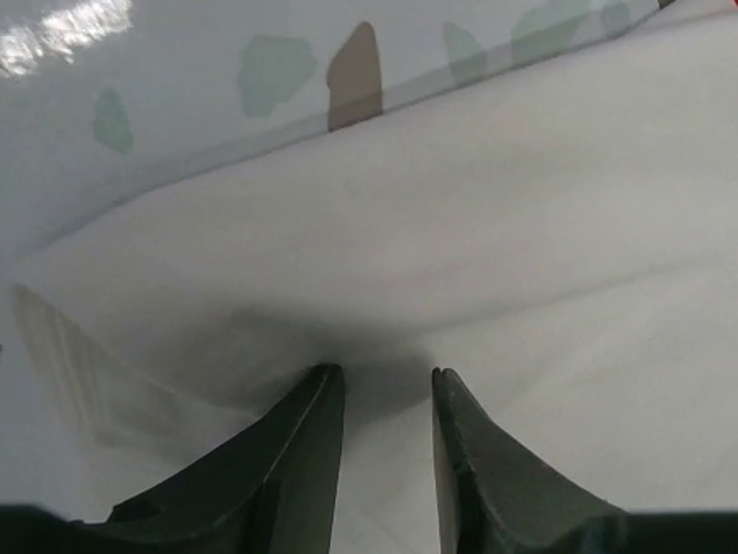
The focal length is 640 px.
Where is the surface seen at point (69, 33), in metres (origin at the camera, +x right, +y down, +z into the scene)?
(-0.053, -0.043, 0.117)

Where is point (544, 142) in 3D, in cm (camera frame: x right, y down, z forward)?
(4.1, -3.1, 14.5)

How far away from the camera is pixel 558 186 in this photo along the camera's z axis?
15.0 centimetres

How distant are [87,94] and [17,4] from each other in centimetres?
1.8

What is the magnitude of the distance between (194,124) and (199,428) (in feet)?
0.235

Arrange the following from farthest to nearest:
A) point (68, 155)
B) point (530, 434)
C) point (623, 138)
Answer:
point (530, 434) → point (623, 138) → point (68, 155)

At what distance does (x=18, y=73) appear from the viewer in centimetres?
11.8

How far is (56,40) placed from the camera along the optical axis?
0.117 metres

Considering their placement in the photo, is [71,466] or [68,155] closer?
[68,155]

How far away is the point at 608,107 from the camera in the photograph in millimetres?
144

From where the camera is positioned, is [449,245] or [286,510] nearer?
[286,510]

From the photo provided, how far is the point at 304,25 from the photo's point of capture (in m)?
0.124

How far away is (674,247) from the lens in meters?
0.161

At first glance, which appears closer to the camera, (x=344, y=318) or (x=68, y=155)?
(x=68, y=155)

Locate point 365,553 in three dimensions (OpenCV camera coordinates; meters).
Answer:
(-0.001, 0.077, 0.179)

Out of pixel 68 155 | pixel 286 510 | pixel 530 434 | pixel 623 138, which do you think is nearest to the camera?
pixel 286 510

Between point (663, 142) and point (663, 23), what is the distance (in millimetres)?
28

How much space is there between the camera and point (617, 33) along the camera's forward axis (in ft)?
0.448

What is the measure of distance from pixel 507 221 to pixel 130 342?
88 millimetres

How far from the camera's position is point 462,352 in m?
0.165

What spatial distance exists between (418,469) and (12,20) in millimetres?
137

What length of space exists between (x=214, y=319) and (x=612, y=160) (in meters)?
0.100

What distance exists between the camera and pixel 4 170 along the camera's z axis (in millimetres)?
124
